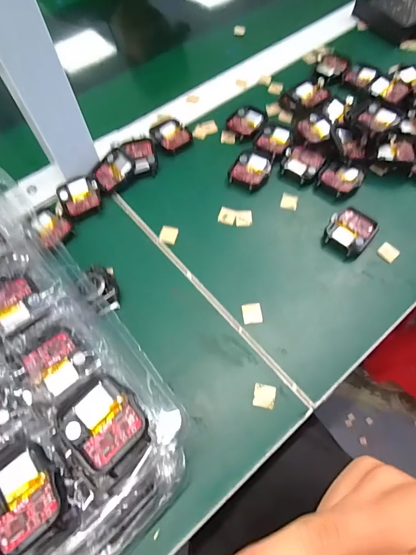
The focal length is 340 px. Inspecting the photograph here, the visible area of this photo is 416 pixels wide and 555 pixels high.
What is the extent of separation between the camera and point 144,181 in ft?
1.146

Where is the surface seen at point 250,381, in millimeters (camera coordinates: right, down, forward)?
(32, 78, 257)

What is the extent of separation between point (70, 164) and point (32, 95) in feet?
0.241

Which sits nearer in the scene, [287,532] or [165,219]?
[287,532]

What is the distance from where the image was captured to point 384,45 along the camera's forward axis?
0.461 m

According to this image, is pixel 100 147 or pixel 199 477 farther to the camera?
pixel 100 147

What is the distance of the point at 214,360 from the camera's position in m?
0.264

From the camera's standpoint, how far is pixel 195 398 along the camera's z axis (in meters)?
0.250

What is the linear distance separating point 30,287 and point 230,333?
151 millimetres

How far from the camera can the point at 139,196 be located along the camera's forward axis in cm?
34.2

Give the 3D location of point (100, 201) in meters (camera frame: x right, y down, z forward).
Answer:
(-0.105, -0.074, 0.332)

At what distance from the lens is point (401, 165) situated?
13.36 inches

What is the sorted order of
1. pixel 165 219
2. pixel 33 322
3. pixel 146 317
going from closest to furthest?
pixel 33 322
pixel 146 317
pixel 165 219

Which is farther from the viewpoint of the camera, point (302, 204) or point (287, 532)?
point (302, 204)

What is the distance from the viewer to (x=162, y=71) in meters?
1.168

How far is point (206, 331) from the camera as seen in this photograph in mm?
276

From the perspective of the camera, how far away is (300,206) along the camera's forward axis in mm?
333

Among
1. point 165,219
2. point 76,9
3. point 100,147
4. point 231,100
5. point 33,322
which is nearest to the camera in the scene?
point 33,322

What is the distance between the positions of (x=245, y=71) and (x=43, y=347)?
0.398m

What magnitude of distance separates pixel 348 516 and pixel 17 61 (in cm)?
33.0

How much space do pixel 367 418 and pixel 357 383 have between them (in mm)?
91

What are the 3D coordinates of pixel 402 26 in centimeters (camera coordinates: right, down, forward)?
(25.1, -32.3, 43.9)

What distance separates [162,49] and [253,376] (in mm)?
1190
